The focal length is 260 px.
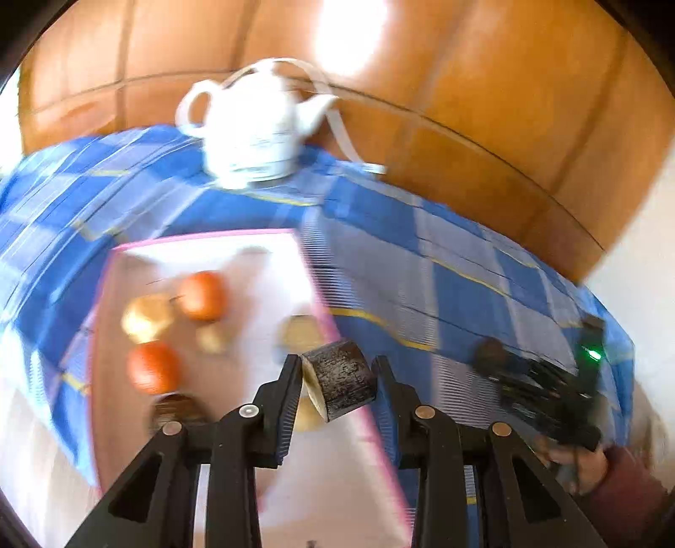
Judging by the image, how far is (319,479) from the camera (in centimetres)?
14.5

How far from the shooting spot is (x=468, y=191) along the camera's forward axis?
492 mm

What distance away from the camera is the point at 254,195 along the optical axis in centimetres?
33.3

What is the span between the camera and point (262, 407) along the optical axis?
3.05 inches

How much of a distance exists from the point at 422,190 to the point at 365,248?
302 mm

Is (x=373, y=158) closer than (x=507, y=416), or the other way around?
(x=507, y=416)

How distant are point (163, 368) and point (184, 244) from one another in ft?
0.429

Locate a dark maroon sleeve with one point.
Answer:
(625, 502)

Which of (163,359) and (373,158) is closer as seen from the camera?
(163,359)

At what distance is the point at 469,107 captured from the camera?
357mm

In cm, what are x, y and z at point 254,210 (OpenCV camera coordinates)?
(-10.5, -10.7, 31.0)

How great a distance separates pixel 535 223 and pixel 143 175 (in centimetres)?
83.9

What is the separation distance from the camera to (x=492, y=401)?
0.746 ft

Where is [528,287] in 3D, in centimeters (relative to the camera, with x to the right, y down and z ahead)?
(39.1, -1.3, 41.9)

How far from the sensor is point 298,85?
14.99 inches

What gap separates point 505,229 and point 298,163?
512mm

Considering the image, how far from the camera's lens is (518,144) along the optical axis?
0.379 m
